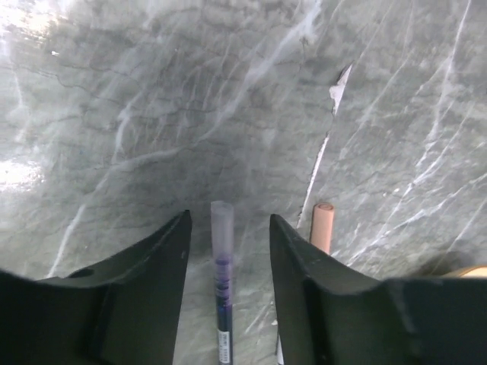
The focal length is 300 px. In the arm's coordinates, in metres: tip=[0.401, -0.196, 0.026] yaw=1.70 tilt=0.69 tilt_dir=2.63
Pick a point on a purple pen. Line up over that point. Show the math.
Purple pen: at (222, 211)
Where the gripper would land: (221, 210)
Offset right in the image ~ 0.001 m
Offset up in the image ~ -0.001 m
Image right, in the arm's axes = (cos(yaw), sin(yaw)) = (cos(1.70), sin(1.70)) = (-0.129, 0.992)
Image up, in the arm's axes = (-sin(yaw), cos(yaw)) = (-0.992, -0.129)
Move = offset right * image right + offset up * image up = 0.001 * (-0.129, 0.992) + (-0.001) * (-0.992, -0.129) = (0.001, 0.001) m
New position = tip + move = (0.401, -0.196) + (0.001, 0.001) = (0.402, -0.195) m
Length of the move = sqrt(0.001**2 + 0.001**2) = 0.001 m
Lined up already (within 0.02 m)? 0.001 < 0.02, so yes
